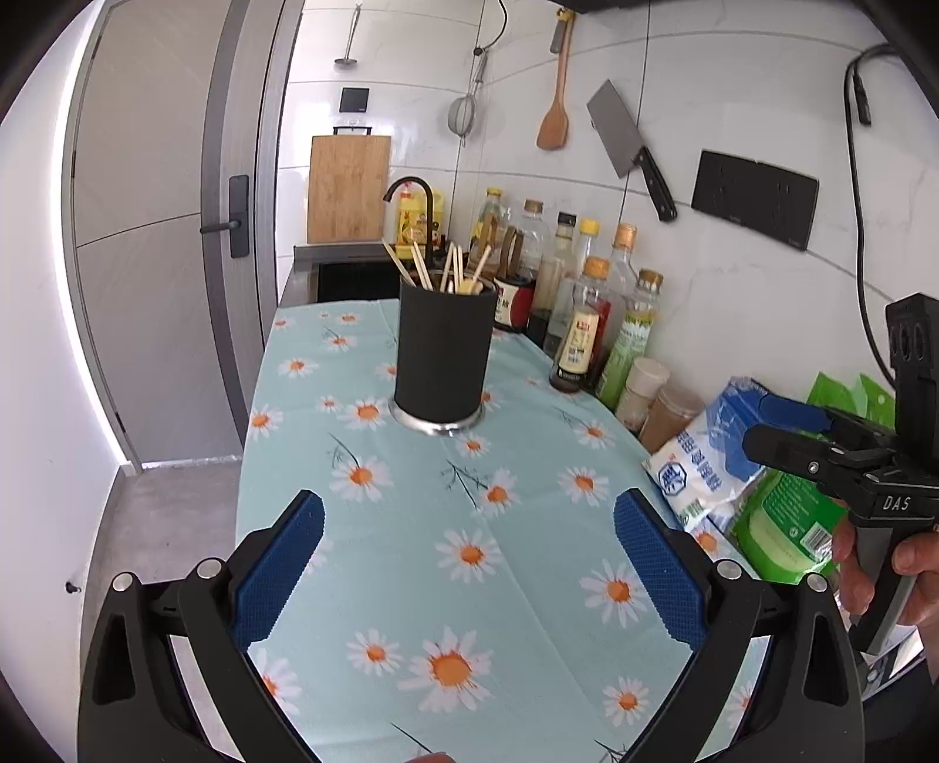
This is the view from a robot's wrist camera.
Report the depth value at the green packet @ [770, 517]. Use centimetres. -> 27.1 centimetres
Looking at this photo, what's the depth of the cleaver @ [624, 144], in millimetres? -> 436 millimetres
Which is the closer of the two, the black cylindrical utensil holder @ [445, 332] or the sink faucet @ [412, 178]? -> The black cylindrical utensil holder
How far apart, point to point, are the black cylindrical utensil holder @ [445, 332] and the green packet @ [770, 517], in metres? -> 0.405 metres
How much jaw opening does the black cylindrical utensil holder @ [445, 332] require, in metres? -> 0.098 metres
